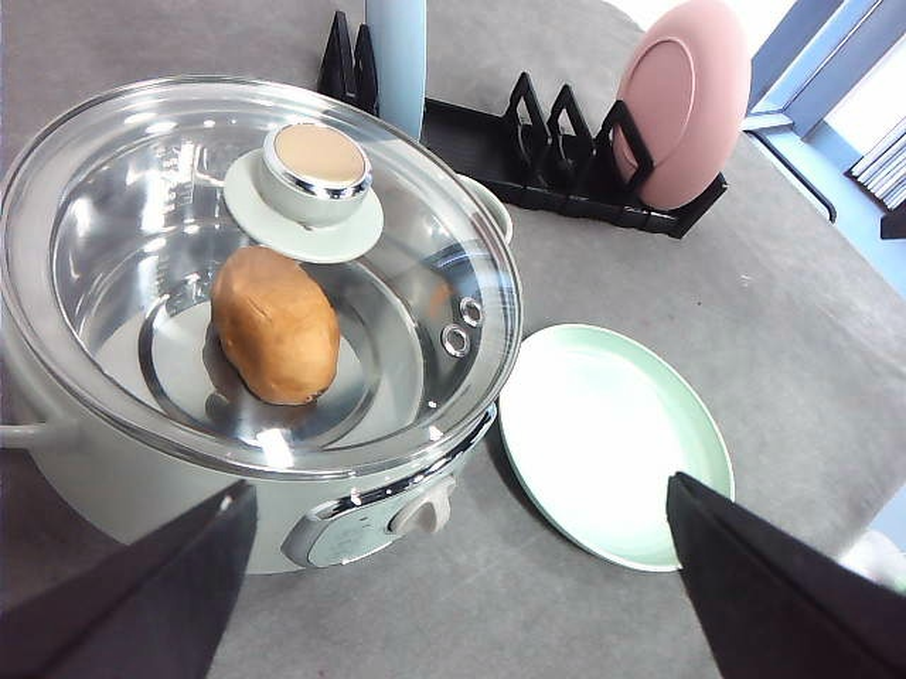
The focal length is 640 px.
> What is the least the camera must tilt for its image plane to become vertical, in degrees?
roughly 48 deg
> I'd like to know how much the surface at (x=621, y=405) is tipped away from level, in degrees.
roughly 0 deg
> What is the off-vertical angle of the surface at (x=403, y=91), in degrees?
roughly 7 deg
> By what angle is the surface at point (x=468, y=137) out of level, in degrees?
roughly 2 deg
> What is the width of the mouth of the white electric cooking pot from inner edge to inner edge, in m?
roughly 0.225 metres
